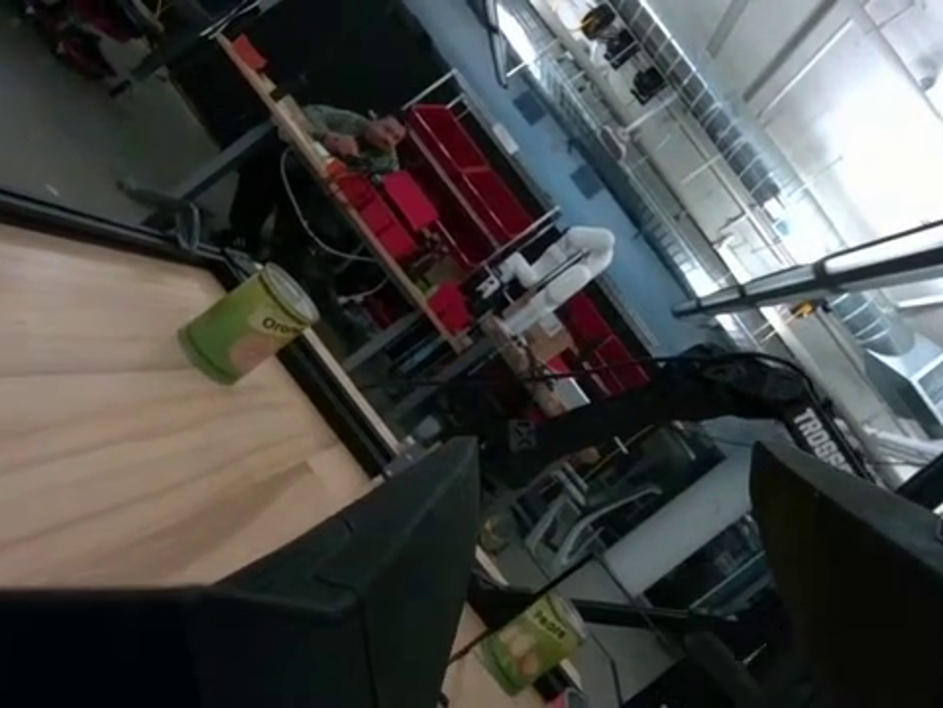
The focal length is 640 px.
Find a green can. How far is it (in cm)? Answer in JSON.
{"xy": [262, 315], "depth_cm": 56.6}
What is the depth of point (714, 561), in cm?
423.9
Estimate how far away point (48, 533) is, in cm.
31.3
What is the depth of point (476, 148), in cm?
402.8
